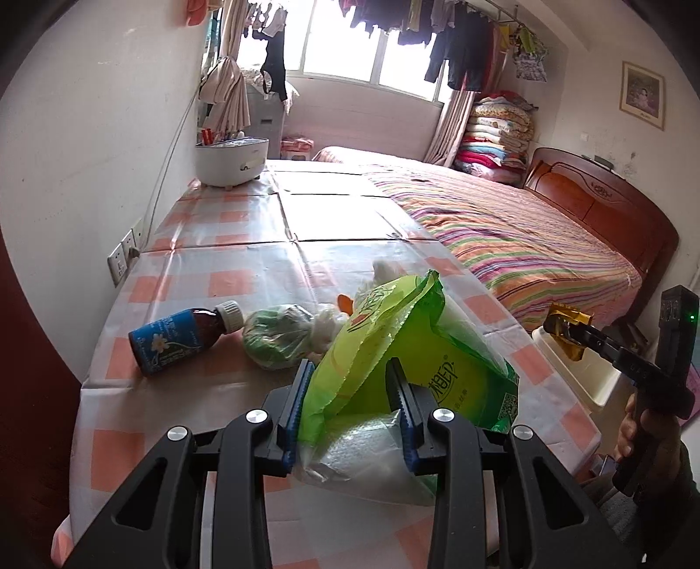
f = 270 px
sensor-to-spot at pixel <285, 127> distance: 2176 millimeters
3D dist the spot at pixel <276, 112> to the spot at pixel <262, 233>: 1806 millimeters
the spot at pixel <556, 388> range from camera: 255 millimeters
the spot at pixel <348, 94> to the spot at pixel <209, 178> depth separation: 1565 millimeters
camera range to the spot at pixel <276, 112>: 1628 millimeters
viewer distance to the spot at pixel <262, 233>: 430 millimeters
